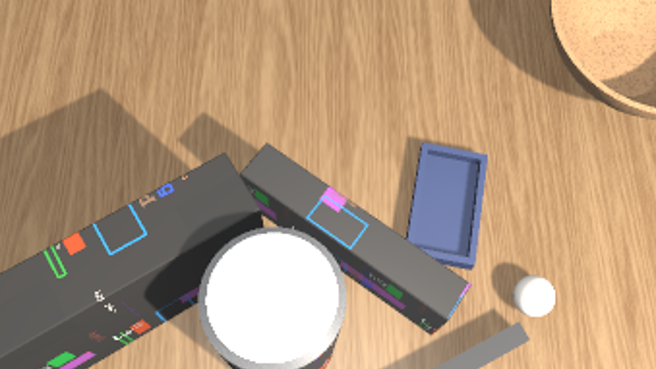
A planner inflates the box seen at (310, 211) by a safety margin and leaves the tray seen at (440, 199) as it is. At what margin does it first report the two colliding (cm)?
0.6

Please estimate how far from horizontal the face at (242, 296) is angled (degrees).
0

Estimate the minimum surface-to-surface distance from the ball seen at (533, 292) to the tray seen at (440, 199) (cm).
2.8

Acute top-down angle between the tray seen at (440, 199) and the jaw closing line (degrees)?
79

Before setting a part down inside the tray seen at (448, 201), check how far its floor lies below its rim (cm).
0.8

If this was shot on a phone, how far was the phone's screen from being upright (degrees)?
70

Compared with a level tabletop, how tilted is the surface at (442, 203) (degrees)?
0

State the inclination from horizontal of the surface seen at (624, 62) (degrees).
0

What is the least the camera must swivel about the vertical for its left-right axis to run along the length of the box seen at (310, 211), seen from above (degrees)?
36

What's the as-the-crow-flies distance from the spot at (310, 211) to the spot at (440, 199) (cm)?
10.2

